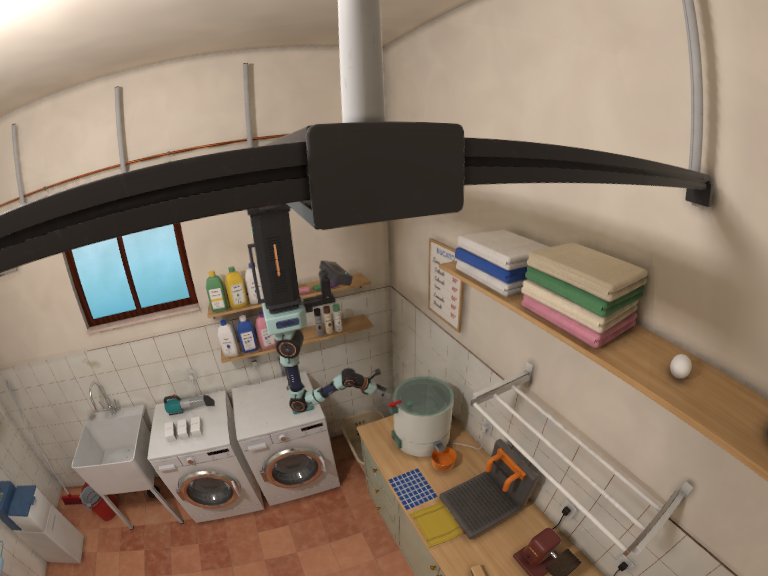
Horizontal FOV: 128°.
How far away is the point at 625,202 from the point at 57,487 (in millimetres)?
4563

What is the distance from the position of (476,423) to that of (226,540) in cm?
204.4

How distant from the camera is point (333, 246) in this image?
2337 millimetres

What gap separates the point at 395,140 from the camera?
221 millimetres

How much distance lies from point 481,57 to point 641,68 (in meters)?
0.745

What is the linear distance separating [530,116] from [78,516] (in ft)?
14.029

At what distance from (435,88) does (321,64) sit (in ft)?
2.676

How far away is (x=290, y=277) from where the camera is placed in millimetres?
1336

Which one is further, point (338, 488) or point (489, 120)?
point (338, 488)

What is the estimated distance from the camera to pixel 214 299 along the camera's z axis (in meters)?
1.931

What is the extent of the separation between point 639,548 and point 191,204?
1183 millimetres

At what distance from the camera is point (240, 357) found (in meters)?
2.110

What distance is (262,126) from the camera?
6.068 ft

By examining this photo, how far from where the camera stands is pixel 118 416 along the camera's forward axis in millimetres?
1928

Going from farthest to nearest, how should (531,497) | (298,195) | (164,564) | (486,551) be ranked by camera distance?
(164,564) > (531,497) > (486,551) > (298,195)

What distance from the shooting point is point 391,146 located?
221 millimetres

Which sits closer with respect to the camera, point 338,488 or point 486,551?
point 486,551

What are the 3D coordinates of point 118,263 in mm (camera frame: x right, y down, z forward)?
(-1731, -160, 1771)

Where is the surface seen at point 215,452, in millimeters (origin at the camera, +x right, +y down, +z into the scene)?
(-1070, 1044, 1829)

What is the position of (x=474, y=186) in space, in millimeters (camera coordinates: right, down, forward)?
(414, -465, 1489)

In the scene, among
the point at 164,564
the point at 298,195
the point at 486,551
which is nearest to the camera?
the point at 298,195

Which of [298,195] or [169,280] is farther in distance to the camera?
[169,280]

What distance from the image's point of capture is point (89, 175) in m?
1.467
